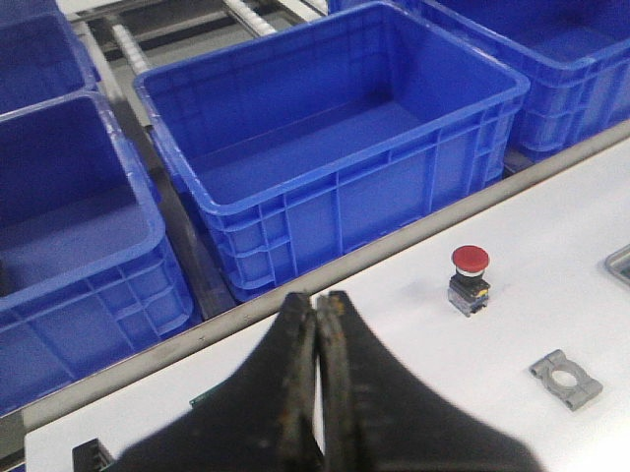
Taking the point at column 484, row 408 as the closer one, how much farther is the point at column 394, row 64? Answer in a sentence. Subtracting the depth of the point at column 484, row 408 from that of the point at column 394, row 64 gives 35.8 cm.
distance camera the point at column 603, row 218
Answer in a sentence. The z-distance from the camera to the point at column 603, row 218 is 64.6 cm.
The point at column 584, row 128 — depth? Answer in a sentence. The range from the camera to the point at column 584, row 128 is 73.0 cm.
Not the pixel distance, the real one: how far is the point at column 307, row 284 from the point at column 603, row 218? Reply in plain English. Straight-line distance, the point at column 307, row 284 to the point at column 603, row 218: 40.3 cm.
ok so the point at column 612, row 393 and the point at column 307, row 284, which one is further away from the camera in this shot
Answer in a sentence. In this photo, of the point at column 612, row 393 and the point at column 307, row 284, the more distant one is the point at column 307, row 284.
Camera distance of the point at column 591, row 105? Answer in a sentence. The point at column 591, row 105 is at a depth of 69.9 cm.
